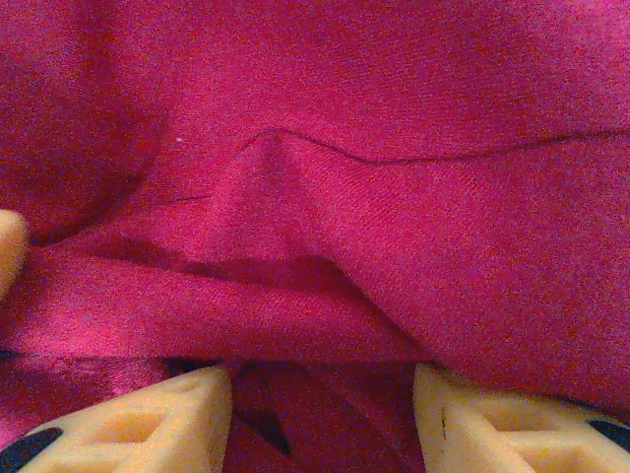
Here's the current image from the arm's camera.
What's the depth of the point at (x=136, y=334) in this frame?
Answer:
8.2 cm
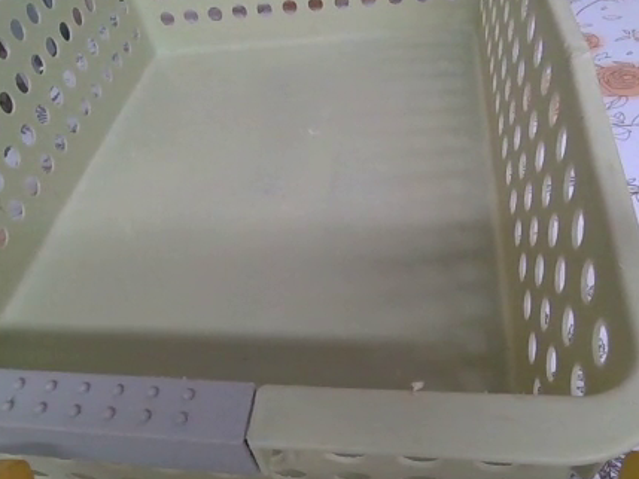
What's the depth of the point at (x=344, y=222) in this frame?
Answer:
23.6 cm
